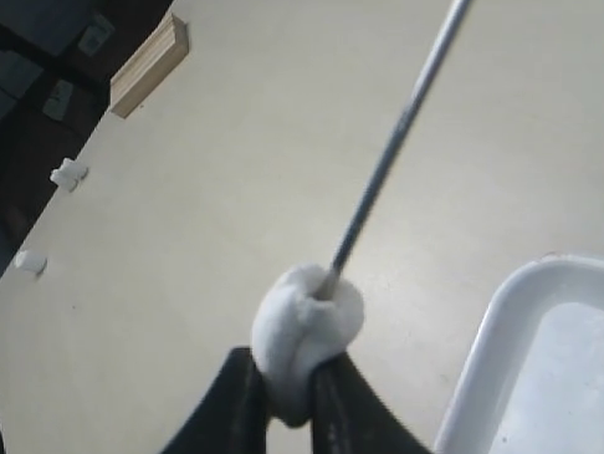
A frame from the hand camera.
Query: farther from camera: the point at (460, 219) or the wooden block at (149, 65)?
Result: wooden block at (149, 65)
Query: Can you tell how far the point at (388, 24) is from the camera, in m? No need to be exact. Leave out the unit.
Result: 0.41
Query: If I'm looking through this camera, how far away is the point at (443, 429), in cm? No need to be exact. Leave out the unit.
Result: 25
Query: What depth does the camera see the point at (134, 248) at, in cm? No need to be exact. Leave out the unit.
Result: 52
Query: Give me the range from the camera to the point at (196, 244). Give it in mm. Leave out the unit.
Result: 457
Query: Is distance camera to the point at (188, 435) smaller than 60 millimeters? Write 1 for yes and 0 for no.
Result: 0
